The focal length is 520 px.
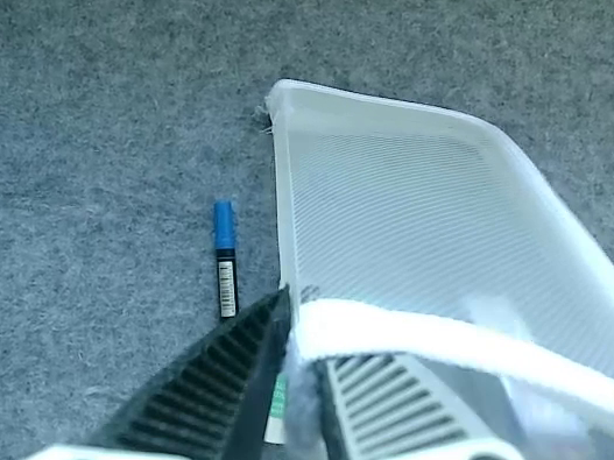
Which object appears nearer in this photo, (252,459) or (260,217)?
(252,459)

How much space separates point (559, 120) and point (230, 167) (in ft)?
0.613

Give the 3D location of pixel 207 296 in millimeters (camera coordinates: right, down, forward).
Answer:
(-53, 35, 280)

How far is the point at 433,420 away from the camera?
0.084m

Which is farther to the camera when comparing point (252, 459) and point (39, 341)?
point (39, 341)

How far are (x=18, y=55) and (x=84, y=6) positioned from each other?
0.045m

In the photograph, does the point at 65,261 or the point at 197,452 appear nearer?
the point at 197,452

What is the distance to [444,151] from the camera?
0.875 ft

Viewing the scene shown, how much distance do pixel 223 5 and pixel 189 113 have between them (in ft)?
0.214

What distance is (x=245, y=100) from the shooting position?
0.956 feet

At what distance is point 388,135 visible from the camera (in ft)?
0.894

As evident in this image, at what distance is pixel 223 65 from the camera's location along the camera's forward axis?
0.293m

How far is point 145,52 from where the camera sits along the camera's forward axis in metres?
0.293

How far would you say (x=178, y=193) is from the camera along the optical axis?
286 millimetres

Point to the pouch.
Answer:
(424,230)

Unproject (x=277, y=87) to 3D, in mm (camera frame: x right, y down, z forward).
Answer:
(-16, -78, 287)

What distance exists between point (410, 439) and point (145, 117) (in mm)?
252

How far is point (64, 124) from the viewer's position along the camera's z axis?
0.946ft
